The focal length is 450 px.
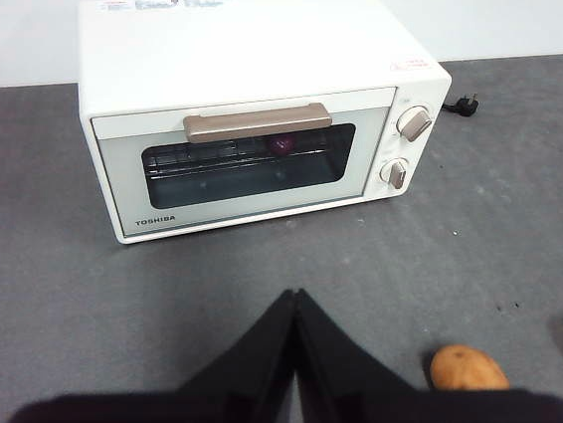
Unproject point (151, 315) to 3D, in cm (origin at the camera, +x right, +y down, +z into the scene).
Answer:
(-13.8, 11.0, 48.5)

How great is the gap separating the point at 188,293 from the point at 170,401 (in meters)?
0.46

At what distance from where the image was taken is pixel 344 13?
537 millimetres

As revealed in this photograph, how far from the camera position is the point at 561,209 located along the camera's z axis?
25.19 inches

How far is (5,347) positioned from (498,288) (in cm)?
54.1

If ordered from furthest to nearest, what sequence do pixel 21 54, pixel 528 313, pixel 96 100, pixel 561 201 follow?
pixel 21 54 → pixel 561 201 → pixel 528 313 → pixel 96 100

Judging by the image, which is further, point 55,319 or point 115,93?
point 55,319

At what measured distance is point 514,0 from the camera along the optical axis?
832mm

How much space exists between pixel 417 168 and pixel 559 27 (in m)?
0.53

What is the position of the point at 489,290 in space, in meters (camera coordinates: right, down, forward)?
(0.250, 0.095, 0.537)

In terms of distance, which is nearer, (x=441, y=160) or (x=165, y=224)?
(x=165, y=224)

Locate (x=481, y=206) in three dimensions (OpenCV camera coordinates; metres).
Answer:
(0.282, -0.007, 0.631)

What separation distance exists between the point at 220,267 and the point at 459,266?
11.59 inches

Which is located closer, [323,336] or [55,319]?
[323,336]

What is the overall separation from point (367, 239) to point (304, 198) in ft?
0.33

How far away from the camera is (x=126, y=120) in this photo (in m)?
0.39

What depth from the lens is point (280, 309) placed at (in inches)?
4.52

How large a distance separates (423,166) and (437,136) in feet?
0.28

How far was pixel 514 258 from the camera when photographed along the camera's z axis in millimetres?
574

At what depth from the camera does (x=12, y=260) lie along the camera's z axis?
0.52 metres

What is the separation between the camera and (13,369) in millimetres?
437

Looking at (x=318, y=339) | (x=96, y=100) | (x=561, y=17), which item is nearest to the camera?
(x=318, y=339)

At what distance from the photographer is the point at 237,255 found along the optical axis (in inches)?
21.44
